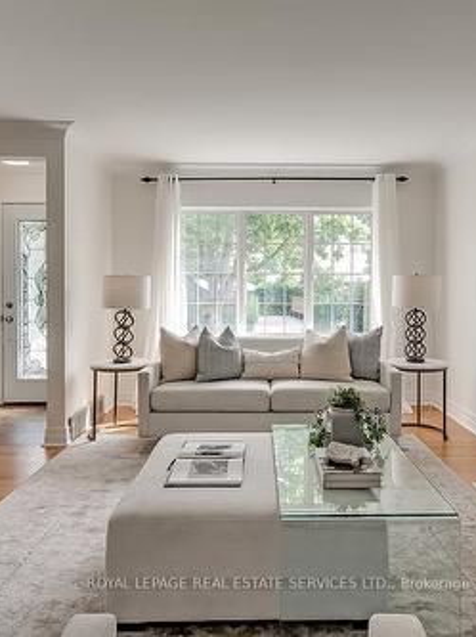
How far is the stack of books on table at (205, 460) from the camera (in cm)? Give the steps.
Edges: (168, 465), (244, 465)
Physical span ~ 34.2 cm
Span in the image = 244 - 168 = 76 px
Focal length ~ 660 px
Distance from the camera = focal length * physical span / span in the image = 660 * 34.2 / 76 = 297.0 cm
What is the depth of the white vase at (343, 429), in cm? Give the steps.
Edges: (345, 408), (345, 444)
Physical span ~ 16.7 cm
Span in the image = 444 - 408 = 36 px
Distance from the camera = focal length * physical span / span in the image = 660 * 16.7 / 36 = 306.2 cm
